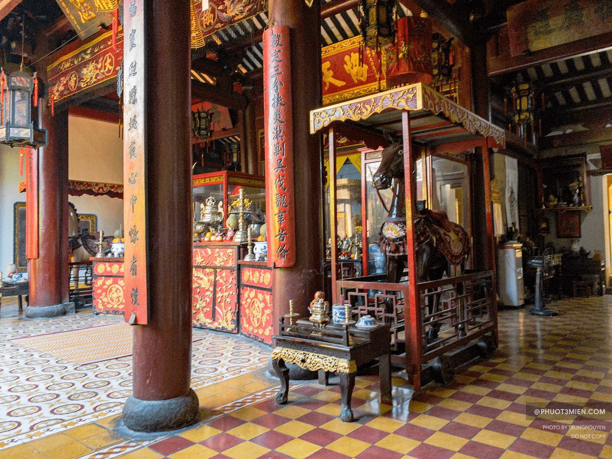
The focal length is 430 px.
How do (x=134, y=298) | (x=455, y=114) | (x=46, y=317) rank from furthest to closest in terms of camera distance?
1. (x=46, y=317)
2. (x=455, y=114)
3. (x=134, y=298)

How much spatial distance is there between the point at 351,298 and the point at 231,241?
1769 mm

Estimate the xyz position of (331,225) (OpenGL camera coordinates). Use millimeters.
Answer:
(212, 38, -3666)

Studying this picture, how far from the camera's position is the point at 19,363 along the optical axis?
4082mm

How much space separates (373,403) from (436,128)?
8.05 ft

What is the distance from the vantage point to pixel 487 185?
429 centimetres

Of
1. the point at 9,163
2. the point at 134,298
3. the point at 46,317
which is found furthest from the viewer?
the point at 9,163

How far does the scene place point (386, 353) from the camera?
2947 mm

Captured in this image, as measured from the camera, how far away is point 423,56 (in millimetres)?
5754

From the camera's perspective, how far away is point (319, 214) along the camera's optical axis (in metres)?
3.63

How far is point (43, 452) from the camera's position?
7.39 feet

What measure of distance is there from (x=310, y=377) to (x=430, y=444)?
1334 millimetres

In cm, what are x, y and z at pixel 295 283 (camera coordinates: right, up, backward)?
(-8, -44, -354)

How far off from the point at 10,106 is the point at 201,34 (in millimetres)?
2515

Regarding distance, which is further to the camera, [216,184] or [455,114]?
[216,184]

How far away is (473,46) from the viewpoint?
20.4 feet

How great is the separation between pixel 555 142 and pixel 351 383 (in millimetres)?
9031

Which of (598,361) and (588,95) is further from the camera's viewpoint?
(588,95)

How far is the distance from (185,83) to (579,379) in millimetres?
3503

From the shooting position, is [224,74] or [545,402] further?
[224,74]

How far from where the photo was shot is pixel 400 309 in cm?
343

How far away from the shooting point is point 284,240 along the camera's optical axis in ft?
11.5

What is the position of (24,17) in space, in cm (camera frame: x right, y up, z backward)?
(-433, 326, -667)
